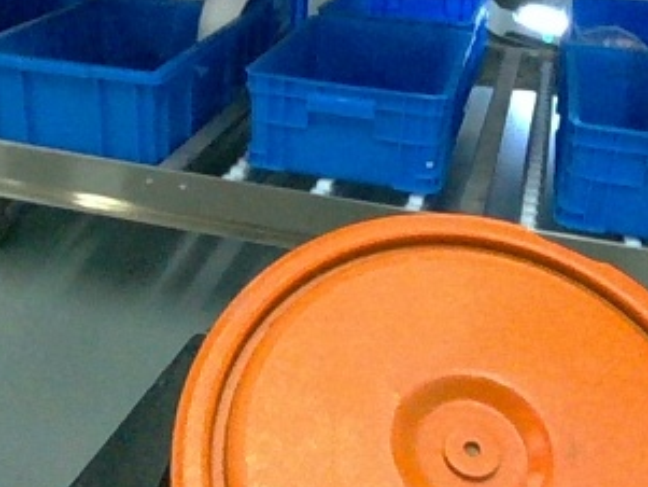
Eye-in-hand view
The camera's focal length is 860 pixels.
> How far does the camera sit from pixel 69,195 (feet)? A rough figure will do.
5
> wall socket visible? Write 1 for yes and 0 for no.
0
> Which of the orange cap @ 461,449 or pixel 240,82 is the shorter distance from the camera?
orange cap @ 461,449
